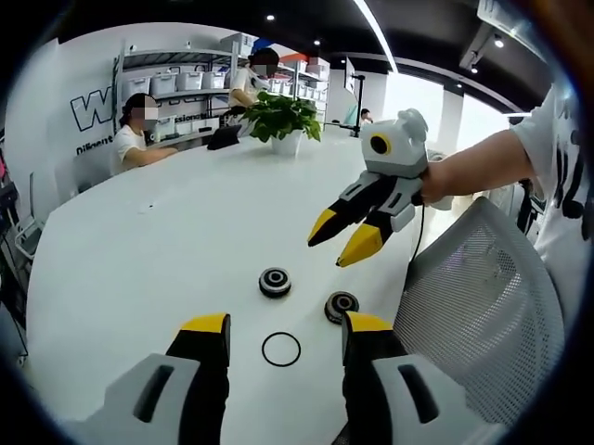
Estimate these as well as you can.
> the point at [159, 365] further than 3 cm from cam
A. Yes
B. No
A
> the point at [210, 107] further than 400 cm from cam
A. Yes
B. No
B
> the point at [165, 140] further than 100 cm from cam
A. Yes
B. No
A
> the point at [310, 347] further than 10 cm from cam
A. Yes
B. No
A
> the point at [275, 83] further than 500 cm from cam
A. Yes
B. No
B
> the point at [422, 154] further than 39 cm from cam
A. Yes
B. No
B
